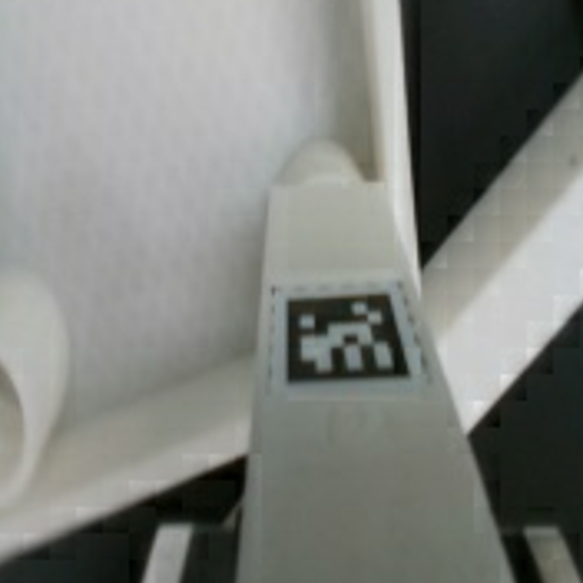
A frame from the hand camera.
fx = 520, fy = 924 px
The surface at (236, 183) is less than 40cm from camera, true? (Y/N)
Y
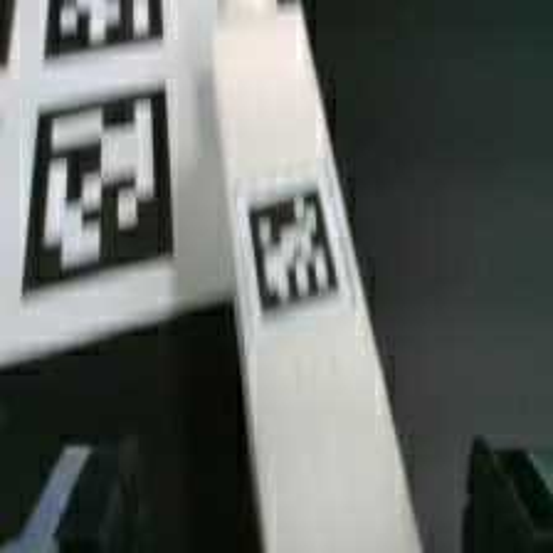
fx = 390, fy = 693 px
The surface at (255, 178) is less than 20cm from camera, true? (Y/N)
Y
